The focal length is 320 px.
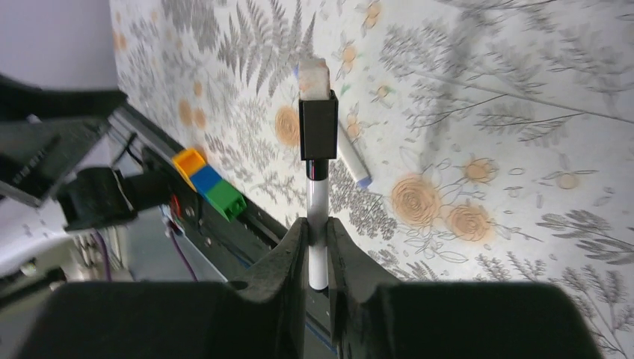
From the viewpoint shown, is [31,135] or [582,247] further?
[31,135]

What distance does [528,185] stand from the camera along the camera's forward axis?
0.645 ft

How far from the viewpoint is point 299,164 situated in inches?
12.91

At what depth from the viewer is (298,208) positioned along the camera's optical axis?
0.34m

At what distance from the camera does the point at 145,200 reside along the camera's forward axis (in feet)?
1.63

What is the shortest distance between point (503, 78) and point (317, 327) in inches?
12.32

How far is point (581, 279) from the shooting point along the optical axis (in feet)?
0.62

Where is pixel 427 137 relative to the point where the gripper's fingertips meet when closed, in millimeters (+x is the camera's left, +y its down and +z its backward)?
(-78, -51, -82)

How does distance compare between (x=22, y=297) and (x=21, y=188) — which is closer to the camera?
(x=21, y=188)

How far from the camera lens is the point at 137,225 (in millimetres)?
737

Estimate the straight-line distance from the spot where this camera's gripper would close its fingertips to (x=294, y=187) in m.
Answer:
0.19

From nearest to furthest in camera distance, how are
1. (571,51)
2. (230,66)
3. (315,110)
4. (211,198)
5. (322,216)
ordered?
(315,110) → (322,216) → (571,51) → (230,66) → (211,198)

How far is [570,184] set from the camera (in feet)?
0.60

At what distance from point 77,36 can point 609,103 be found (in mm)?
782

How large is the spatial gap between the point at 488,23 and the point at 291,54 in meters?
0.17

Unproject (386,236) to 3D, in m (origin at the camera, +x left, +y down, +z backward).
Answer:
(-0.057, 0.046, -0.278)

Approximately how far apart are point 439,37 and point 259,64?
7.37 inches

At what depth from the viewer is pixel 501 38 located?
187 millimetres

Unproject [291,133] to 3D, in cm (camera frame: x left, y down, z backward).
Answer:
(2.8, -5.0, -32.5)

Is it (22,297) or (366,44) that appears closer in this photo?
(366,44)

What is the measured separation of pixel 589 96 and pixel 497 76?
1.84 inches

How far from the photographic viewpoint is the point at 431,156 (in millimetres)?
233

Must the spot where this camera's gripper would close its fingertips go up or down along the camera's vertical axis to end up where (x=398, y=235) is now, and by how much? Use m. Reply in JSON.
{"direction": "down", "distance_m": 0.026}

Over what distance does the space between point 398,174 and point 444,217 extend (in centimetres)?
4.7

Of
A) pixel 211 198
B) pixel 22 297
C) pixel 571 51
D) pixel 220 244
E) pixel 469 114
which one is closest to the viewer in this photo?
pixel 571 51

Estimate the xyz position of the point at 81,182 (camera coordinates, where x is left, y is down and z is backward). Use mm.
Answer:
(326, 0, -438)

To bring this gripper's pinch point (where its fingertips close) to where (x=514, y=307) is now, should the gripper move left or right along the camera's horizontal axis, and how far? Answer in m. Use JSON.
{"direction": "right", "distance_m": 0.020}
